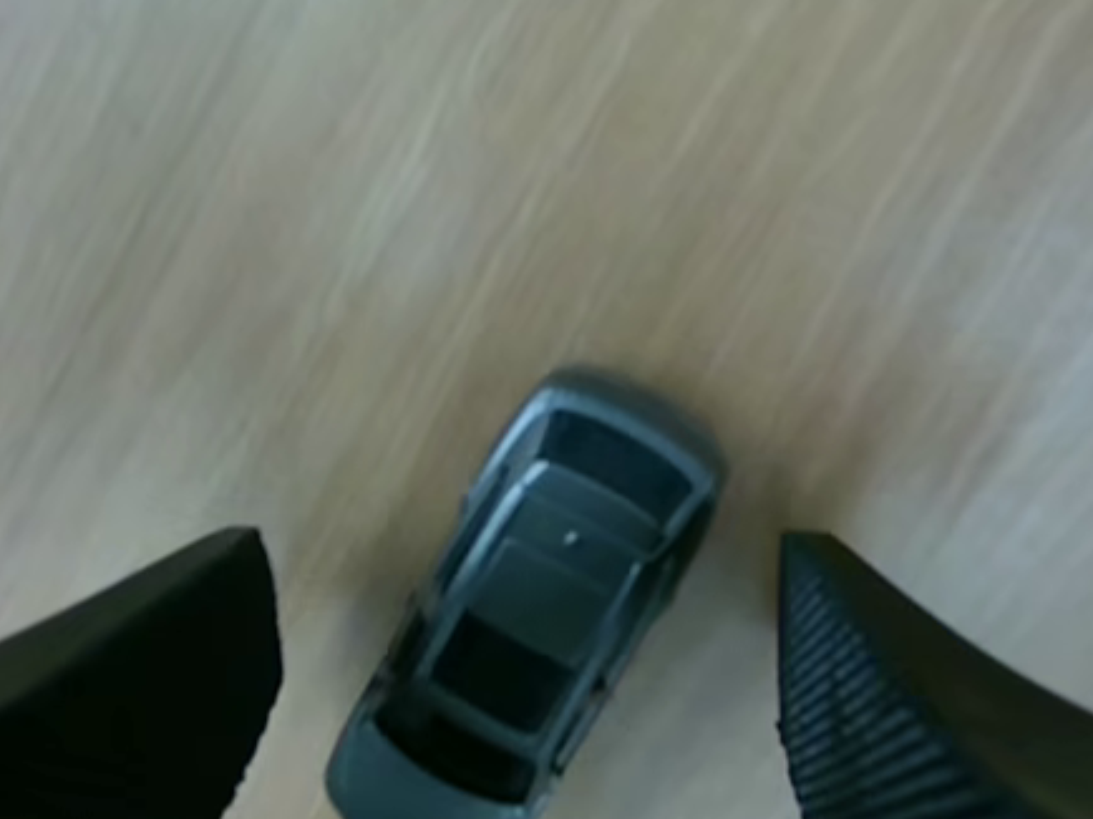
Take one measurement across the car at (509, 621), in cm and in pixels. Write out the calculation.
Physical size ≈ 2.4 cm
Endpoints: (430, 580), (618, 678)
Size in pixels = sqrt((618 - 430)^2 + (678 - 580)^2) = 212 px
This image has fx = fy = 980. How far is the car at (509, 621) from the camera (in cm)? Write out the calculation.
Distance = focal length * physical size / size in pixels = 980 * 2.4 / 212 = 11.1 cm
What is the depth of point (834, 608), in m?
0.094
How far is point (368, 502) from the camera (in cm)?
12.7
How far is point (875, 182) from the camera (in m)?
0.116
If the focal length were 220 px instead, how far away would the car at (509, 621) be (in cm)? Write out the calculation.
Distance = focal length * physical size / size in pixels = 220 * 2.4 / 212 = 2.5 cm
